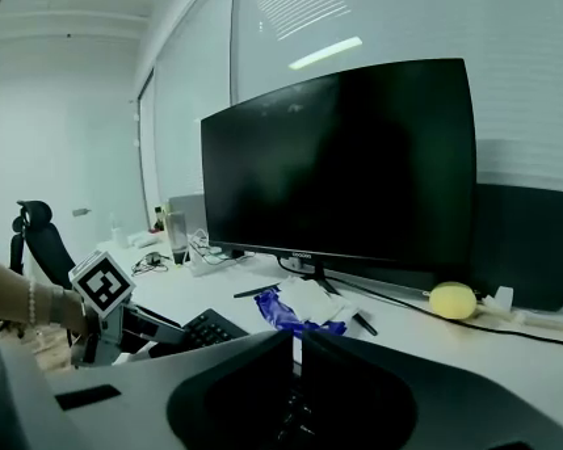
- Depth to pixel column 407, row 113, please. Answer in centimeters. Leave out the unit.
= 26.3
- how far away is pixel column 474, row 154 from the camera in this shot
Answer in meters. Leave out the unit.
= 0.217
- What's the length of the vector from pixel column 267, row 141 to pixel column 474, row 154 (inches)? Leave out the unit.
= 15.3
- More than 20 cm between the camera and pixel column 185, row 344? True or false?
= True
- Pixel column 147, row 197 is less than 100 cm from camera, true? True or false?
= False
